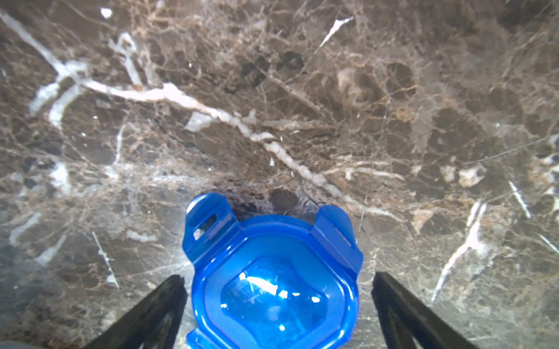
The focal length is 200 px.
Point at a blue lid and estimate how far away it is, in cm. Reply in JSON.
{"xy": [276, 296], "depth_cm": 9.5}
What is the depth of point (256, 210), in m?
0.110
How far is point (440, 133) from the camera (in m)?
0.108
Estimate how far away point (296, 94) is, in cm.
9.8
